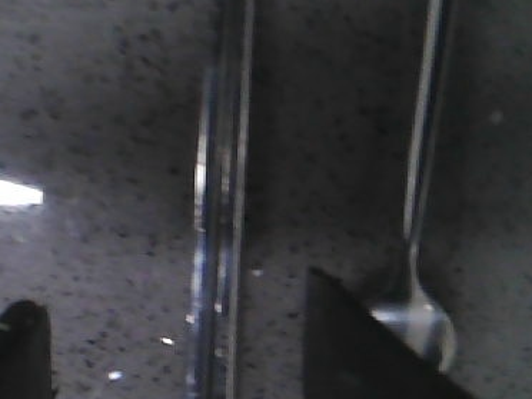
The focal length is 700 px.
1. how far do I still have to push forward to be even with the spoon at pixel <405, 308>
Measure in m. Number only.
0.066
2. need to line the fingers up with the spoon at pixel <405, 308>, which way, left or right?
right
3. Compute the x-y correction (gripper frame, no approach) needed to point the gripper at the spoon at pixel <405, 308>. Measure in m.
0.060 right, then 0.034 down
